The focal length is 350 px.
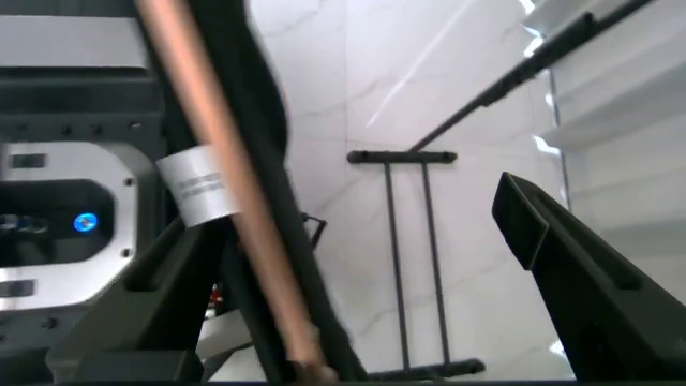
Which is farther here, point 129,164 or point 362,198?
point 362,198

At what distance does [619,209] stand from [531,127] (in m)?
0.431

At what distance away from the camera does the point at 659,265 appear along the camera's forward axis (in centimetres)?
105.5

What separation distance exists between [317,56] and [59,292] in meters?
1.131

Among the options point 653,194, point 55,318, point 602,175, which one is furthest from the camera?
point 602,175

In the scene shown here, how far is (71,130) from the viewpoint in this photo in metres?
0.320

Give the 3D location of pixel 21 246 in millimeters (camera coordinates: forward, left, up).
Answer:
(288, 265, -44)

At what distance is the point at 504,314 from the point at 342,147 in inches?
31.74

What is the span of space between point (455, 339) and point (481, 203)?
1.593 ft

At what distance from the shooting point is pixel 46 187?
11.71 inches

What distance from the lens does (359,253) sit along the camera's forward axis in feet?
3.714

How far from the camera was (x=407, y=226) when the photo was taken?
1.185m

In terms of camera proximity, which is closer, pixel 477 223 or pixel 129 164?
pixel 129 164

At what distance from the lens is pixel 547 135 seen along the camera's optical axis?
1.389 metres

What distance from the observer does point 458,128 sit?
4.297 ft

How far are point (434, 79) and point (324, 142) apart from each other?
0.515 meters

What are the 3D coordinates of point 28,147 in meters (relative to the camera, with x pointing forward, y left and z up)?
(0.299, 0.269, 0.040)

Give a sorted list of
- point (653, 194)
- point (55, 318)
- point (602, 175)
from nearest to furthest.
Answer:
point (55, 318), point (653, 194), point (602, 175)

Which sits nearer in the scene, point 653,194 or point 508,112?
point 653,194

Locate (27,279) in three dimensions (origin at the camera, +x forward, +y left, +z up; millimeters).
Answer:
(274, 248, -68)

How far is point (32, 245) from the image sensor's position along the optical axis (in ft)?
0.954

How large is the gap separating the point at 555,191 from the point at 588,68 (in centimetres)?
47.8

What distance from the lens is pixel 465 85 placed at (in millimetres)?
1356
